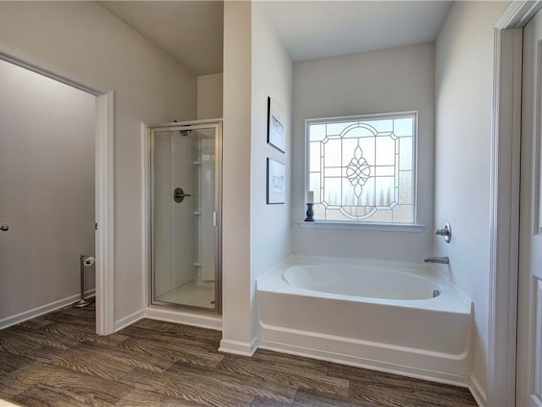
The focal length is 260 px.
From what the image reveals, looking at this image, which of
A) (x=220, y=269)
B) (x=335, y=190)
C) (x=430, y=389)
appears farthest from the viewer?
(x=335, y=190)

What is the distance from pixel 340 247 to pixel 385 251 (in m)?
0.45

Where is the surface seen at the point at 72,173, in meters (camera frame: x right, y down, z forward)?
(-2.11, -0.32, 2.89)

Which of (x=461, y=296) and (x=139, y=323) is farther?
(x=139, y=323)

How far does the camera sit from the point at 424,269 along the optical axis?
2425 mm

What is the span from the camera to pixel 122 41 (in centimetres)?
236

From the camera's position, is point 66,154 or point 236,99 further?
point 66,154

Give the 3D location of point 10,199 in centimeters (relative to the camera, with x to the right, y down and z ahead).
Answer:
(-229, -3, 241)

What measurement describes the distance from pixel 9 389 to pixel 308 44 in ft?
11.0

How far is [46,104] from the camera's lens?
264cm

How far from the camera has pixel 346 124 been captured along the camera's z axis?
2726 mm

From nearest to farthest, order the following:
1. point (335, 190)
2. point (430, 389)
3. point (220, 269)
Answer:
1. point (430, 389)
2. point (220, 269)
3. point (335, 190)

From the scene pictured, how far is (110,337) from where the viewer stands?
2156mm

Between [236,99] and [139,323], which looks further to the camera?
[139,323]

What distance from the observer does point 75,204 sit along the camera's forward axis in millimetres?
2928

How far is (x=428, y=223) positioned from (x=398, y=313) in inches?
46.1

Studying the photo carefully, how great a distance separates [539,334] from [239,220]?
169 centimetres

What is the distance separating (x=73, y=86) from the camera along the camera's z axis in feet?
6.59

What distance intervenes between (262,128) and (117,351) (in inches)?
77.9

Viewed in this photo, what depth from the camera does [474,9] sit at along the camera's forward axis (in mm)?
1532

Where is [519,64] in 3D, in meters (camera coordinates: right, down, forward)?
(1.20, -0.67, 1.20)

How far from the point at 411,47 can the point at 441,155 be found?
1.14 metres

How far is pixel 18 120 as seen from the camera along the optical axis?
8.03ft
